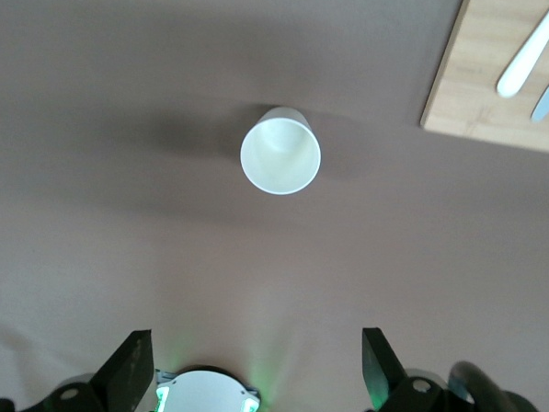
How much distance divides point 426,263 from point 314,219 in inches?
6.75

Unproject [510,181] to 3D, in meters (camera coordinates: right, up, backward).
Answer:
(0.283, 0.029, -0.417)

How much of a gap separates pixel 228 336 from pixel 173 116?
366 millimetres

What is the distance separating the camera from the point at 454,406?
0.101 m

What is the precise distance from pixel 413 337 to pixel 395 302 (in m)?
0.085

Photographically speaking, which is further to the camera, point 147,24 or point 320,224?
point 320,224

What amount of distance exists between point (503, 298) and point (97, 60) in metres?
0.612

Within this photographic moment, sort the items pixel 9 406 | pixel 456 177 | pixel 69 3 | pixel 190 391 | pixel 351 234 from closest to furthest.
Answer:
pixel 9 406 → pixel 69 3 → pixel 456 177 → pixel 351 234 → pixel 190 391

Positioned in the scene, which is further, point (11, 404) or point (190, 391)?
point (190, 391)

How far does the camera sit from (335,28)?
0.350m

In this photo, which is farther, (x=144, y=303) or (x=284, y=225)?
(x=144, y=303)

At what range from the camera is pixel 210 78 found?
1.253 feet

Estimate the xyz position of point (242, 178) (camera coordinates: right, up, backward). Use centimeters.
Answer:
(-4.0, 3.3, -44.0)

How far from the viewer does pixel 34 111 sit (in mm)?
413

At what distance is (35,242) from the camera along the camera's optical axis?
1.676ft

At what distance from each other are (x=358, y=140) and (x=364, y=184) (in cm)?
5.8

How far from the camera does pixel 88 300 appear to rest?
0.565 metres

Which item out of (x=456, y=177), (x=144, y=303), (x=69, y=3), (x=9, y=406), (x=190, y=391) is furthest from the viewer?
(x=190, y=391)

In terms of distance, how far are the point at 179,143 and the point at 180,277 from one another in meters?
0.209

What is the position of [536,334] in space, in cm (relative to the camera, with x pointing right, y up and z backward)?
(40.7, -19.9, -54.1)

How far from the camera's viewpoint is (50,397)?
0.105 metres

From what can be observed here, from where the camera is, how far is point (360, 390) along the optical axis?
639 mm

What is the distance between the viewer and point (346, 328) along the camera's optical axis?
0.560 metres
